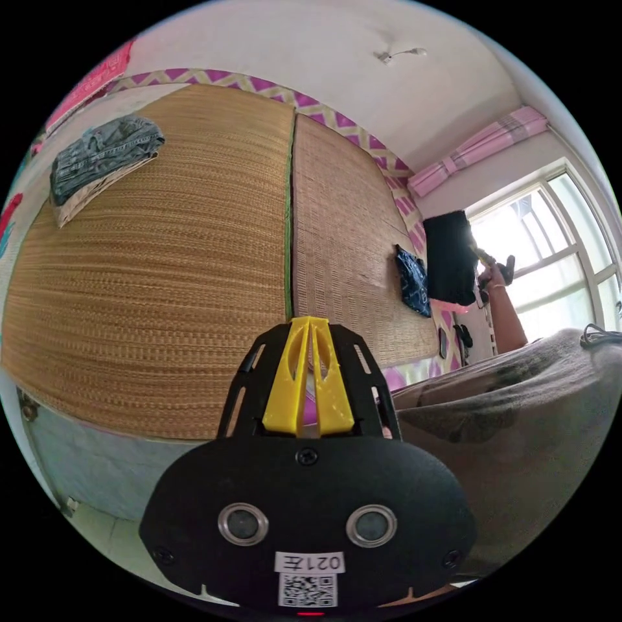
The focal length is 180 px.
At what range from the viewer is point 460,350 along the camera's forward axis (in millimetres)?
1341

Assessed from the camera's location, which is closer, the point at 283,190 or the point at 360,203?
the point at 283,190

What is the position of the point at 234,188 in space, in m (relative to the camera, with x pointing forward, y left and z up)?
(0.497, 0.264, 0.432)

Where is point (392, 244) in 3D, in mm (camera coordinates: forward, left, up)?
(1016, -490, 444)

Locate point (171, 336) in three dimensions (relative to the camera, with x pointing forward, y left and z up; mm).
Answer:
(322, 304, -43)

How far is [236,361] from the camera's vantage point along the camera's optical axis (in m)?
0.38

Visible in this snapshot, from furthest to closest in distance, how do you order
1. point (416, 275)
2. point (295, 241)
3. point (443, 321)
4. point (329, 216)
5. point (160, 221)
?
point (443, 321), point (416, 275), point (329, 216), point (295, 241), point (160, 221)

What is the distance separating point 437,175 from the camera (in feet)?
4.73

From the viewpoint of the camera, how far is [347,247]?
0.74 metres

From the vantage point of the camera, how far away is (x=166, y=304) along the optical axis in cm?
32.9

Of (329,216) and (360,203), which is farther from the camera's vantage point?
(360,203)

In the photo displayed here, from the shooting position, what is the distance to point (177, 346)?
1.055 feet

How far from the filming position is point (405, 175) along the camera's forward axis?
184.0 cm

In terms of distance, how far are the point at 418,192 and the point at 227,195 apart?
233.8 cm

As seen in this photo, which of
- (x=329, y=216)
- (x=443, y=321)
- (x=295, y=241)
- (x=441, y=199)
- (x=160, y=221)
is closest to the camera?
(x=160, y=221)

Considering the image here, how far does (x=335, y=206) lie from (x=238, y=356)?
798mm

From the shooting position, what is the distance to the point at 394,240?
1.06 m

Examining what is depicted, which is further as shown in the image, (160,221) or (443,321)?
(443,321)

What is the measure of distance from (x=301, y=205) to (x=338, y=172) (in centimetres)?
61.7

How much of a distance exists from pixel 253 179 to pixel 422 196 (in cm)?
224.2

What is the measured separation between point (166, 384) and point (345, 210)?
38.64 inches

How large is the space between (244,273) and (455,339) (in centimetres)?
172.3

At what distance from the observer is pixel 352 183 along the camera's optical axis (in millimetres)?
1013
